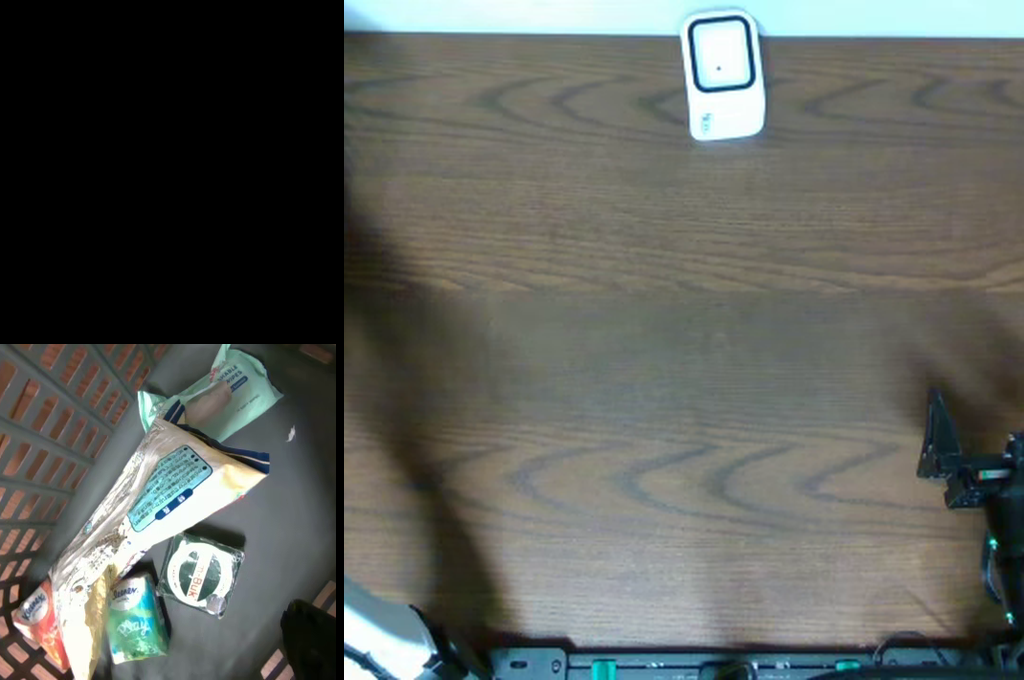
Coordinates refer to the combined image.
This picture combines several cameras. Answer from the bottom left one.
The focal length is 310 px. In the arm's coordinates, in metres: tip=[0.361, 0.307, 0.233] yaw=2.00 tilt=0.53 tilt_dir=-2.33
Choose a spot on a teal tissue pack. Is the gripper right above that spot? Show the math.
Teal tissue pack: at (137, 623)
Where the gripper would land: (173, 552)
Offset right in the image ≈ -0.032 m
Offset up in the image ≈ -0.065 m
Image right, in the arm's axes = (cos(yaw), sin(yaw)) = (cos(2.00), sin(2.00)) = (-0.416, 0.909)
Image up, in the arm's axes = (-sin(yaw), cos(yaw)) = (-0.909, -0.416)
Move = offset right × image right + offset up × image up = -0.032 × (-0.416, 0.909) + (-0.065) × (-0.909, -0.416) = (0.072, -0.002) m
Goal = tip + move = (0.361, 0.307) + (0.072, -0.002) = (0.433, 0.305) m
Distance to move = √(0.072² + (-0.002)²) = 0.072 m
Lined up (within 0.02 m)? 0.072 ≥ 0.02, so no
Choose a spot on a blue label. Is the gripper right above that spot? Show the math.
Blue label: at (156, 502)
Where the gripper would land: (173, 552)
Offset right in the image ≈ -0.003 m
Offset up in the image ≈ 0.041 m
Image right, in the arm's axes = (cos(yaw), sin(yaw)) = (cos(2.00), sin(2.00)) = (-0.416, 0.909)
Image up, in the arm's axes = (-sin(yaw), cos(yaw)) = (-0.909, -0.416)
Move = offset right × image right + offset up × image up = -0.003 × (-0.416, 0.909) + 0.041 × (-0.909, -0.416) = (-0.036, -0.020) m
Goal = tip + move = (0.361, 0.307) + (-0.036, -0.020) = (0.325, 0.287) m
Distance to move = √((-0.036)² + (-0.020)²) = 0.041 m
Lined up (within 0.02 m)? 0.041 ≥ 0.02, so no
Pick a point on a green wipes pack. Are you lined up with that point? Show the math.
Green wipes pack: at (228, 387)
Where the gripper would land: (173, 552)
Offset right in the image ≈ 0.049 m
Offset up in the image ≈ 0.149 m
Image right, in the arm's axes = (cos(yaw), sin(yaw)) = (cos(2.00), sin(2.00)) = (-0.416, 0.909)
Image up, in the arm's axes = (-sin(yaw), cos(yaw)) = (-0.909, -0.416)
Move = offset right × image right + offset up × image up = 0.049 × (-0.416, 0.909) + 0.149 × (-0.909, -0.416) = (-0.156, -0.017) m
Goal = tip + move = (0.361, 0.307) + (-0.156, -0.017) = (0.205, 0.290) m
Distance to move = √((-0.156)² + (-0.017)²) = 0.157 m
Lined up (within 0.02 m)? 0.157 ≥ 0.02, so no
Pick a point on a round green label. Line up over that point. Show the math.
Round green label: at (203, 573)
Where the gripper would land: (173, 552)
Offset right in the image ≈ 0.027 m
Offset up in the image ≈ -0.017 m
Image right, in the arm's axes = (cos(yaw), sin(yaw)) = (cos(2.00), sin(2.00)) = (-0.416, 0.909)
Image up, in the arm's axes = (-sin(yaw), cos(yaw)) = (-0.909, -0.416)
Move = offset right × image right + offset up × image up = 0.027 × (-0.416, 0.909) + (-0.017) × (-0.909, -0.416) = (0.004, 0.032) m
Goal = tip + move = (0.361, 0.307) + (0.004, 0.032) = (0.365, 0.339) m
Distance to move = √(0.004² + 0.032²) = 0.032 m
Lined up before moving (within 0.02 m)? 0.032 ≥ 0.02, so no
